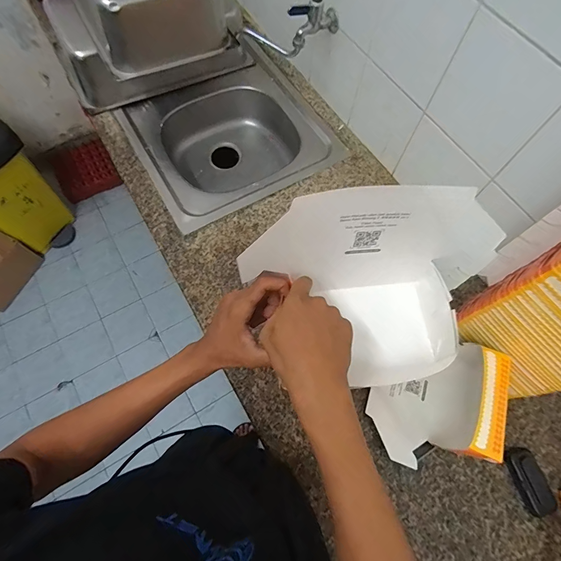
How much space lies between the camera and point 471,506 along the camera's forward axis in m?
0.60

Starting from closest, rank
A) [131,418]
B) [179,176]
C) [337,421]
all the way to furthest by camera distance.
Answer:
[337,421] < [131,418] < [179,176]

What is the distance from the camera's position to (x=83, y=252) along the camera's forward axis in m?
1.65

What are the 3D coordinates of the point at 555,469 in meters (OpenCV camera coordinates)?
(0.518, 0.356, 0.632)

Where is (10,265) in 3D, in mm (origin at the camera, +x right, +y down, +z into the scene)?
(-1210, -69, 1501)

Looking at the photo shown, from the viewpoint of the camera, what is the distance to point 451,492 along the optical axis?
608 millimetres

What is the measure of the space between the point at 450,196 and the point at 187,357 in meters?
0.34

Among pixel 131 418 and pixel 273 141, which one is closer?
pixel 131 418

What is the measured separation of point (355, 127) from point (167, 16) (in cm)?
51.4

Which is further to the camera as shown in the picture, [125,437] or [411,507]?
[411,507]

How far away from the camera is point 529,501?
0.60 metres

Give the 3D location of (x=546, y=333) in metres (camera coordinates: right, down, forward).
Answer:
(0.412, 0.082, 0.519)

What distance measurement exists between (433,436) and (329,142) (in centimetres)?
75.3

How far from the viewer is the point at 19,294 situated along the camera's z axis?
1.57m

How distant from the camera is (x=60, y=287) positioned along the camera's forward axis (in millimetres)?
1584

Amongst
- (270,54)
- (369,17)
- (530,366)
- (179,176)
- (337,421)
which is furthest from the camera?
(270,54)

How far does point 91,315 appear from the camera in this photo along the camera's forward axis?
153.8cm

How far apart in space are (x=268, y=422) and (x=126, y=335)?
3.540 feet

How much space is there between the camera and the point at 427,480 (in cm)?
61.6

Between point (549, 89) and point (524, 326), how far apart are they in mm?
365

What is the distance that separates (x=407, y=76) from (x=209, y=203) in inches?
20.46

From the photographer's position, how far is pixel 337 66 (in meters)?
0.87

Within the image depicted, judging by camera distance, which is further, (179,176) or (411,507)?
(179,176)
